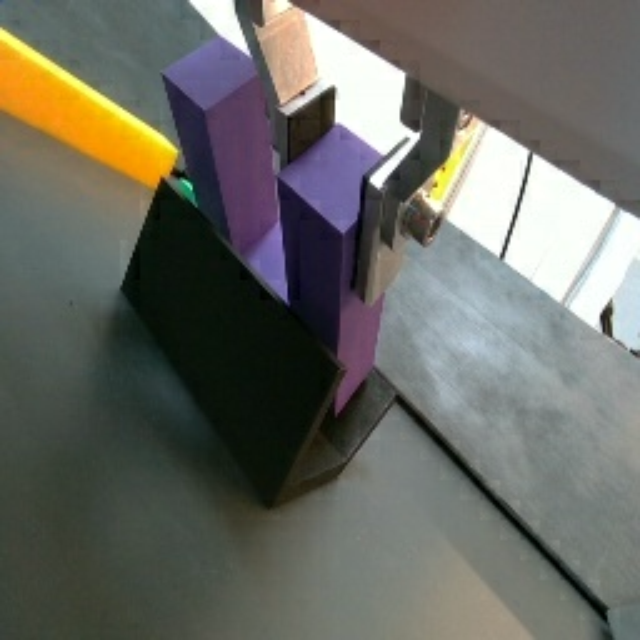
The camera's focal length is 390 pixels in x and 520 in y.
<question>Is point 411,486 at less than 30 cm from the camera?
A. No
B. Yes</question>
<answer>B.</answer>
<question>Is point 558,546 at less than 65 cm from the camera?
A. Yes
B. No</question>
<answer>A.</answer>
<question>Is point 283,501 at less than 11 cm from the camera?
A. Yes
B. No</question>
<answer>B.</answer>
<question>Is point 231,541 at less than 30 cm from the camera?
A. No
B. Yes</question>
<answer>B.</answer>
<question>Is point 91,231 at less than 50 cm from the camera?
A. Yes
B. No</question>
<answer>A.</answer>
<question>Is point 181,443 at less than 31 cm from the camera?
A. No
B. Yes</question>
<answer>B.</answer>
